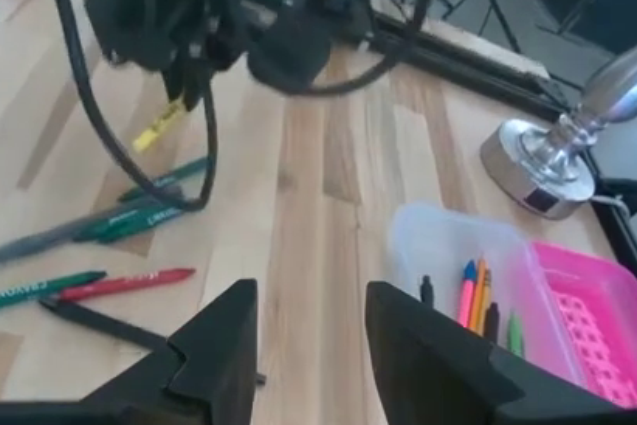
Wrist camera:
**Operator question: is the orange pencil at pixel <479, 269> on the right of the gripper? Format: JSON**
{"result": true}

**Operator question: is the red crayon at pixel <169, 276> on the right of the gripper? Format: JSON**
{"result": false}

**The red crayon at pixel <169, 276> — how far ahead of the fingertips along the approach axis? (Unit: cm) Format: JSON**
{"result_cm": 20.5}

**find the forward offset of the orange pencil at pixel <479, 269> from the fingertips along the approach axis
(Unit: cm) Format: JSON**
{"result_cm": 30.1}

